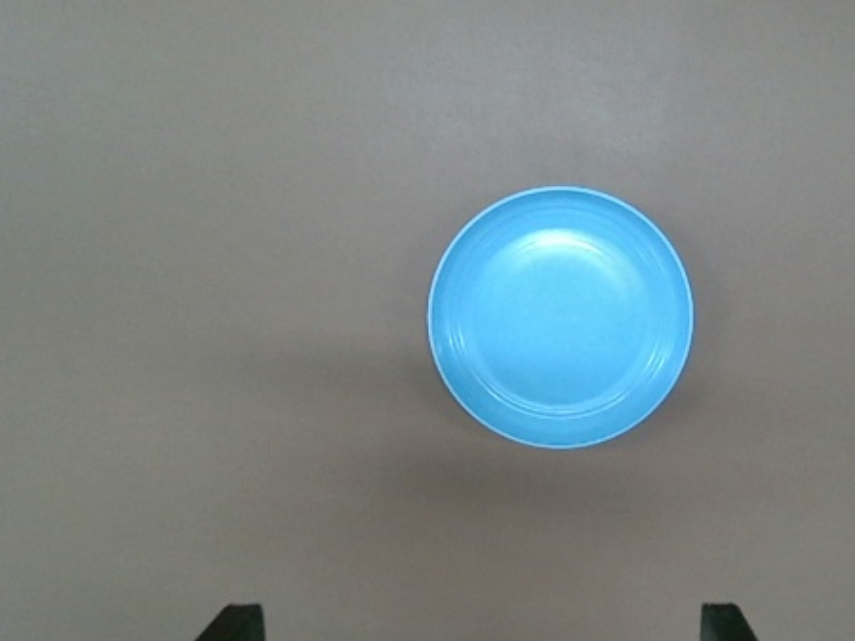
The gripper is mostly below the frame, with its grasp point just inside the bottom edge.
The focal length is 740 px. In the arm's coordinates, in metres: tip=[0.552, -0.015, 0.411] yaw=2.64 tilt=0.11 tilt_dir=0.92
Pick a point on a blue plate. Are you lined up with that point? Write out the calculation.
Blue plate: at (560, 309)
Spot straight below the gripper: (526, 319)
Offset right in the picture ≈ 0.027 m
Offset up in the picture ≈ 0.008 m
Picture right, in the arm's axes = (cos(yaw), sin(yaw)) = (cos(2.64), sin(2.64)) = (-0.877, 0.481)
Picture up, in the arm's axes = (-sin(yaw), cos(yaw)) = (-0.481, -0.877)
Move = offset right × picture right + offset up × picture up = 0.027 × (-0.877, 0.481) + 0.008 × (-0.481, -0.877) = (-0.028, 0.006) m
New position = tip + move = (0.552, -0.015) + (-0.028, 0.006) = (0.524, -0.009) m
Length of the move = √((-0.028)² + 0.006²) = 0.029 m
Lined up (within 0.02 m)? 0.029 ≥ 0.02, so no
